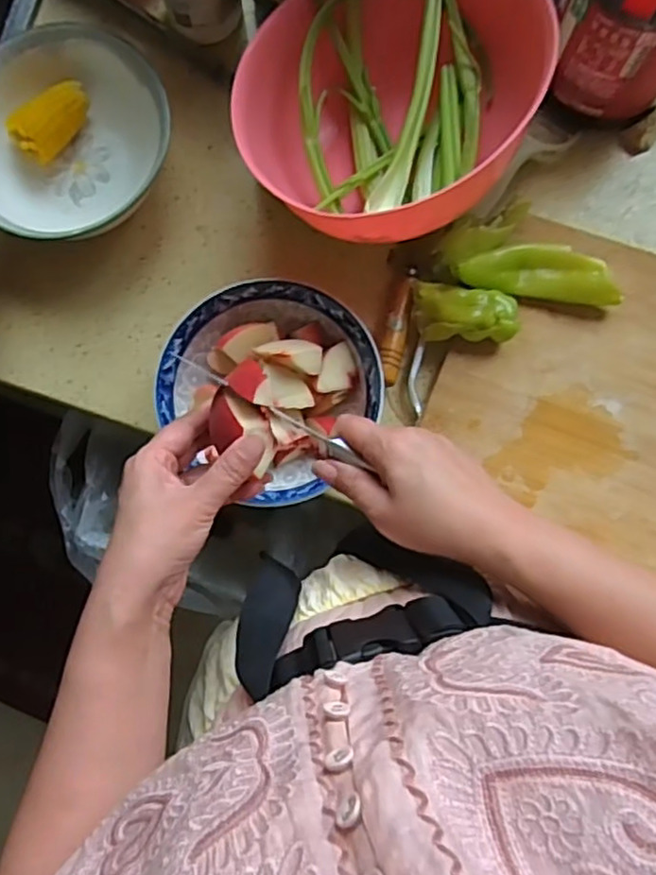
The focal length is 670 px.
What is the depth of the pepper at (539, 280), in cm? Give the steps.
Endpoints: (457, 265), (619, 288)
Physical span ≈ 12.5 cm
Apparent span = √((619 − 457)² + (288 − 265)²) = 164 px
Depth = focal length × physical span / apparent span = 670 × 12.5 / 164 = 51.1 cm
